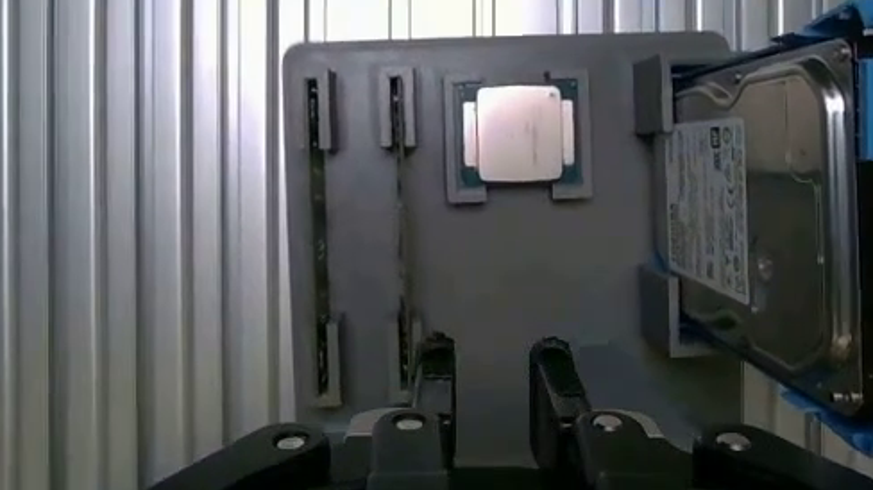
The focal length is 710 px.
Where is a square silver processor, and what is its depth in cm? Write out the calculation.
Pixel: (517, 124)
Opposite edges: (464, 135), (573, 135)
Size in pixels = 573 − 464 = 109 px
True size ≈ 4.8 cm
Depth = focal length × true size / size in pixels = 710 × 4.8 / 109 = 31.3 cm
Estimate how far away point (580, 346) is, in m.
0.324
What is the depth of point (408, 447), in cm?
9.9
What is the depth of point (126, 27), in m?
0.325
